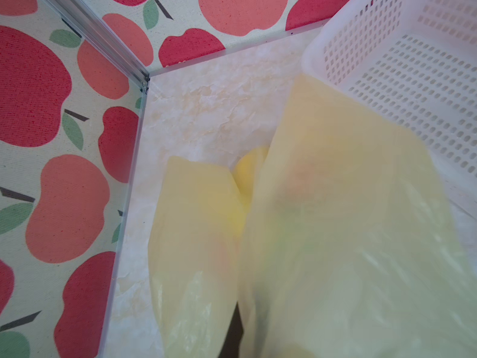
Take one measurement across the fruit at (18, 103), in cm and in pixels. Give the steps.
Physical span: about 18.4 cm
Edge pixels: (18, 30), (18, 145)
Span in pixels = 145 - 30 = 115 px
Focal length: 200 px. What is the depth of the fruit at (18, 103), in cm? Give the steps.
Distance = focal length * physical span / span in pixels = 200 * 18.4 / 115 = 32.0 cm
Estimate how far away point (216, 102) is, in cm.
45.0
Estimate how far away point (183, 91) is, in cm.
48.8
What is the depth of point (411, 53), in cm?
34.4
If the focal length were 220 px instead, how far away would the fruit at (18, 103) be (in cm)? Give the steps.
Distance = focal length * physical span / span in pixels = 220 * 18.4 / 115 = 35.2 cm
